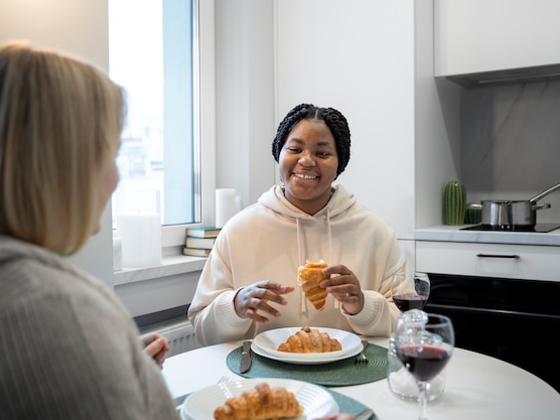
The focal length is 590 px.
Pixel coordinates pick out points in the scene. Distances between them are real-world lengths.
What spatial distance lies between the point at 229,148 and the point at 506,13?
154cm

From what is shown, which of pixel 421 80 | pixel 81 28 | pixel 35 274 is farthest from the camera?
pixel 421 80

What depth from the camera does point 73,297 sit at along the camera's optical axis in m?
0.65

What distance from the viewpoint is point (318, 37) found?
3137 mm

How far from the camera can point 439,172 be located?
3160 mm

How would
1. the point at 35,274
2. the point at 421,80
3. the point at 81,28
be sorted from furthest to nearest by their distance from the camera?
the point at 421,80 > the point at 81,28 > the point at 35,274

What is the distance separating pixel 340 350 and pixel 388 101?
176 centimetres

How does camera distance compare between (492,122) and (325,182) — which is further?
(492,122)

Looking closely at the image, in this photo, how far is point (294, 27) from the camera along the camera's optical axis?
3.21 metres

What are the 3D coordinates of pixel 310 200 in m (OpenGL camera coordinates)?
(0.11, 0.03, -2.07)

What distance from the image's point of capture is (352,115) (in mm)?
3048

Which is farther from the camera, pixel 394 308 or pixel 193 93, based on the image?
pixel 193 93

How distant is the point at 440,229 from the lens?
288cm

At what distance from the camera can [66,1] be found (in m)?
1.76

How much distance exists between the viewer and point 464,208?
3.22 m

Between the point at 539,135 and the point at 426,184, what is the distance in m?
0.78

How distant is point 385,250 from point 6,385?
5.03 feet

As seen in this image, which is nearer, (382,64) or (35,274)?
(35,274)

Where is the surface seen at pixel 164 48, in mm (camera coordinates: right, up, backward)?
(-574, 803, -2907)

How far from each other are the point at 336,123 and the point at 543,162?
5.71ft

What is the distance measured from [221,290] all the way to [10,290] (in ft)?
4.17

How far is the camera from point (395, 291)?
4.94 feet

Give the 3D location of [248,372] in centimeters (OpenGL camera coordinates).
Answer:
(-8, -38, -138)
